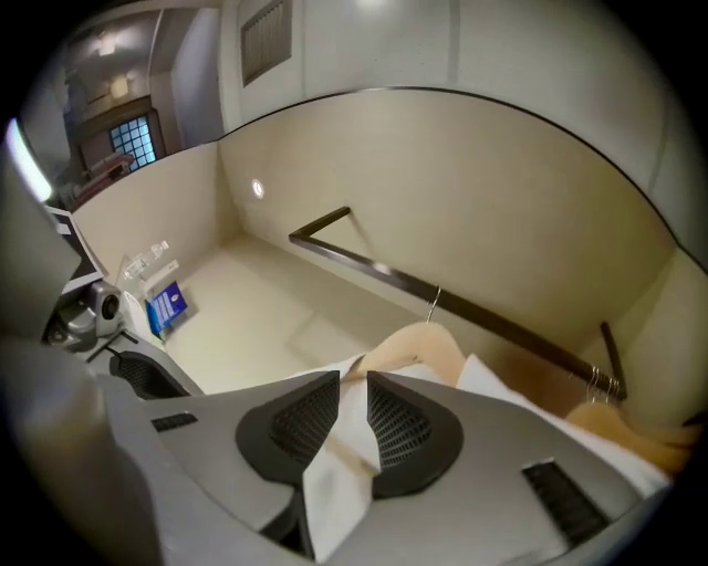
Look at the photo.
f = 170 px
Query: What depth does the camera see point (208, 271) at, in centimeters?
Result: Roughly 65.7 centimeters.
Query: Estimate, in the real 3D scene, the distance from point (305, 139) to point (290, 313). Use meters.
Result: I'd say 0.523 meters.
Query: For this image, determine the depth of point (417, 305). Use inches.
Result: 20.0 inches, roughly.
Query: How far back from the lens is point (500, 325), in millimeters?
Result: Roughly 181 millimeters.
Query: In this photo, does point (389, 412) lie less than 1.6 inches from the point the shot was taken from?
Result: No
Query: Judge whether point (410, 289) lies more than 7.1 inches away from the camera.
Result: Yes
